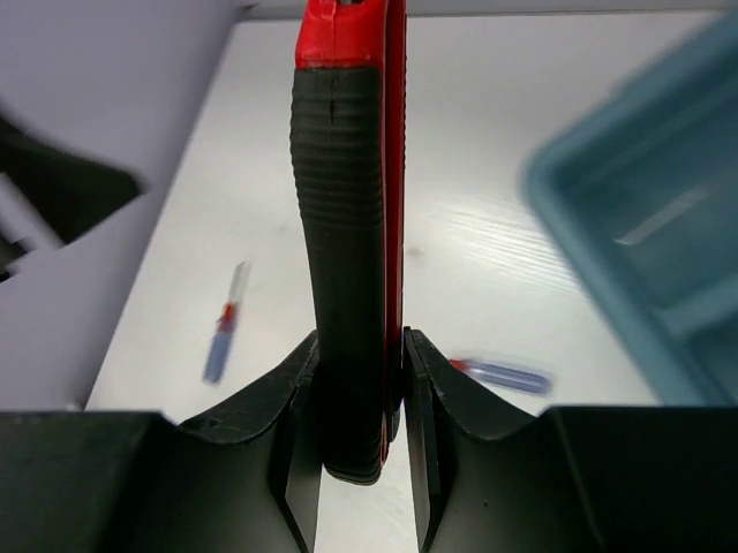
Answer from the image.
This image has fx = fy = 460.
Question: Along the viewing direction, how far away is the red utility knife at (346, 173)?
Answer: 84 mm

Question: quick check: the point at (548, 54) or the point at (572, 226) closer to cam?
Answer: the point at (572, 226)

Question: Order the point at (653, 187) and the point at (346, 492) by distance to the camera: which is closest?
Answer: the point at (653, 187)

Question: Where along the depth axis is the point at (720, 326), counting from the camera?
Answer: 272 mm

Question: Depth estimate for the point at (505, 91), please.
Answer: 438 mm

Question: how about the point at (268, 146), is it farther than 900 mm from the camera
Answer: no

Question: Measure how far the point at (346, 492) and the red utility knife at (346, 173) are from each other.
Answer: 422 mm

